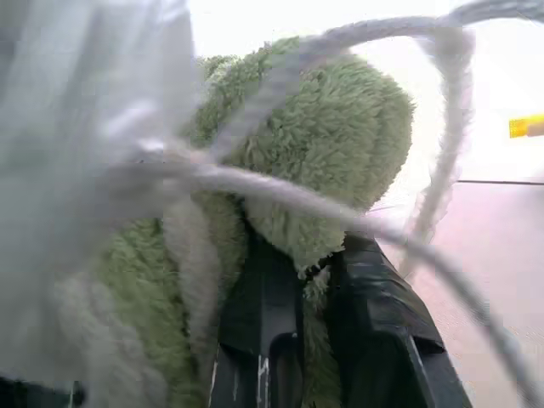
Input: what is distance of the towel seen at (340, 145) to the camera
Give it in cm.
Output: 6.3cm
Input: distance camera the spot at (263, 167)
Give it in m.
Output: 0.068m
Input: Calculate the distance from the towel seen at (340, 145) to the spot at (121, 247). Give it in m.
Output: 0.049m
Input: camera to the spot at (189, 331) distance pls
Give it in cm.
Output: 6.6cm
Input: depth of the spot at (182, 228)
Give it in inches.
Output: 2.8in
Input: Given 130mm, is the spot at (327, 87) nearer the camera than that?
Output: yes
